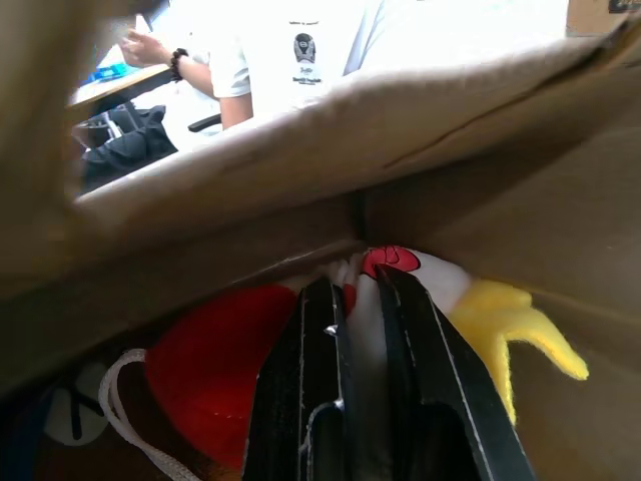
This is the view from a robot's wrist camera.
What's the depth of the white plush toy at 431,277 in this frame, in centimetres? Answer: ~10.7 centimetres
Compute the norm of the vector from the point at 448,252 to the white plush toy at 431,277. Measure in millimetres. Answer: ~15 millimetres
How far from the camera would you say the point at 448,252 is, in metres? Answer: ~0.118 metres
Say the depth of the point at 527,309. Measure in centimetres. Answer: ~9.5 centimetres
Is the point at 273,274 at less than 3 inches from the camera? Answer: no
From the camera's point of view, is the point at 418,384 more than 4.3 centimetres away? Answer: yes
